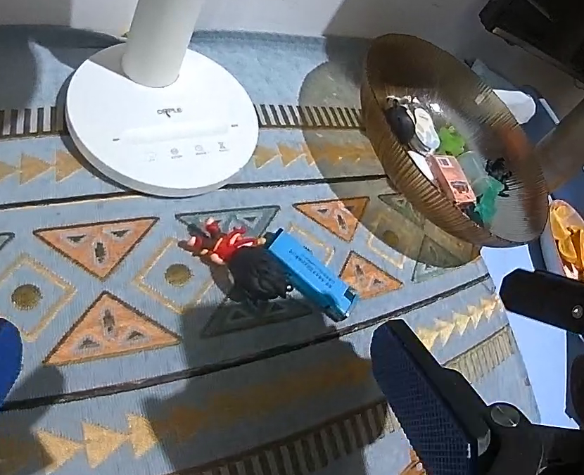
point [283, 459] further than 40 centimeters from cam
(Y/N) N.
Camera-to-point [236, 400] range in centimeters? 25.9
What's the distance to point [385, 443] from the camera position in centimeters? 29.4
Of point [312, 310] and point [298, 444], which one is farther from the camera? point [312, 310]
